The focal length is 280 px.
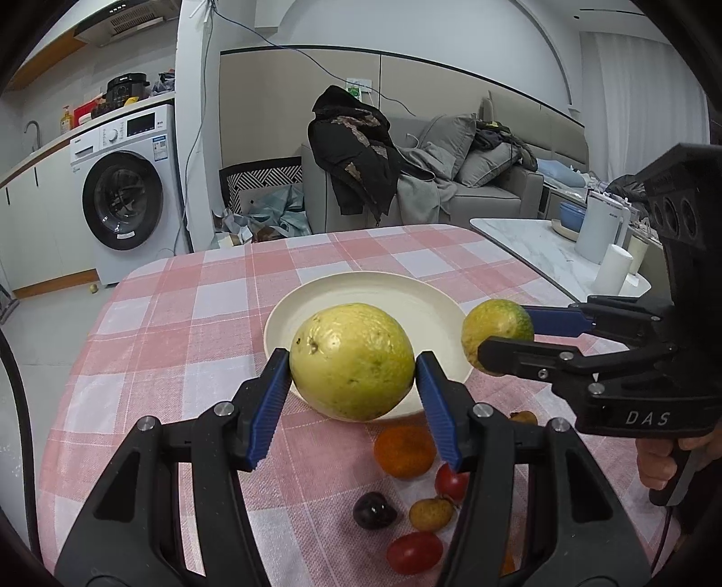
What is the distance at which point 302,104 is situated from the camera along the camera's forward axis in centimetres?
152.2

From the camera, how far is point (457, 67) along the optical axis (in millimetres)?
1633

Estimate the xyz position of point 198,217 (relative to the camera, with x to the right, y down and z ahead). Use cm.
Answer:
(-75.0, -31.4, 116.6)

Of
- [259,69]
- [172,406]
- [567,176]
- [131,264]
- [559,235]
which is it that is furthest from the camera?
[567,176]

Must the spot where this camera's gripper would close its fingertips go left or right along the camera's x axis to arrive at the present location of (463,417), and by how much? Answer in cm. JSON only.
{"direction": "right", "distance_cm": 3.4}

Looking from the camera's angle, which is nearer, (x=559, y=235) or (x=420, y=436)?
(x=420, y=436)

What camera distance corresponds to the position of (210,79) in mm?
1006

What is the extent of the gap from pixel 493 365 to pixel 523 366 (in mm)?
20

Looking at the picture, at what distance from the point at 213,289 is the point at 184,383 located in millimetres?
162

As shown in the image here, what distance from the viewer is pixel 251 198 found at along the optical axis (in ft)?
5.537

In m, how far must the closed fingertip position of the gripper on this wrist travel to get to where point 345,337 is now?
0.034

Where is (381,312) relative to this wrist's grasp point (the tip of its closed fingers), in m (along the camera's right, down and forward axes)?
(0.012, -0.023, -0.015)

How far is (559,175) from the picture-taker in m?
1.611

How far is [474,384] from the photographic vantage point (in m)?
0.223

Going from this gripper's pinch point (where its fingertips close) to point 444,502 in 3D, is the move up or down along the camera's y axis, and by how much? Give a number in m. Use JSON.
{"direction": "down", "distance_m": 0.096}

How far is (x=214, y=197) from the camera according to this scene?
1268 mm

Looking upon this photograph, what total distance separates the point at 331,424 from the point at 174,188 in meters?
1.276

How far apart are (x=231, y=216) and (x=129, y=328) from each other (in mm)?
1152

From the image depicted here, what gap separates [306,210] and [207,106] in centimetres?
90.7

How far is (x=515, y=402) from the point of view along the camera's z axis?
0.202 meters

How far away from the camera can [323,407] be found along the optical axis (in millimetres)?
101

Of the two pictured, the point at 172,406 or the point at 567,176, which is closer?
the point at 172,406

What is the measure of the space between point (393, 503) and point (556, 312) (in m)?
0.161

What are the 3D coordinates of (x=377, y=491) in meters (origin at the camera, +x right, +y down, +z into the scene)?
(0.015, 0.138, 0.146)

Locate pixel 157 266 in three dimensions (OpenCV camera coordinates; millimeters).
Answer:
(-339, -28, 390)

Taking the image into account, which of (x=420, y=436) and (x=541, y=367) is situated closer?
(x=541, y=367)

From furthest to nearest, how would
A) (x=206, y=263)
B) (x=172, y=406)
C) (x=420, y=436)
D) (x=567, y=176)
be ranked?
(x=567, y=176) > (x=206, y=263) > (x=172, y=406) > (x=420, y=436)
